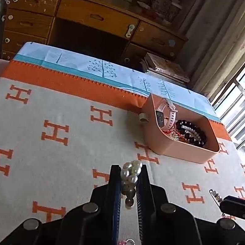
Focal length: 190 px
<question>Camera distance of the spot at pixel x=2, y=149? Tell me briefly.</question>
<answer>The camera is 246 millimetres from the spot at pixel x=2, y=149.</answer>
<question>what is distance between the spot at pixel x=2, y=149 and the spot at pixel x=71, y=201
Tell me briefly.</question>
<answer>Somewhere around 130 millimetres.</answer>
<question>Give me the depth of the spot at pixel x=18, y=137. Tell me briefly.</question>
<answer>Close to 273 millimetres.</answer>
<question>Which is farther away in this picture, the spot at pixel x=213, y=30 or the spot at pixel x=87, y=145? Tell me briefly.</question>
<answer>The spot at pixel x=213, y=30, I'd say.</answer>
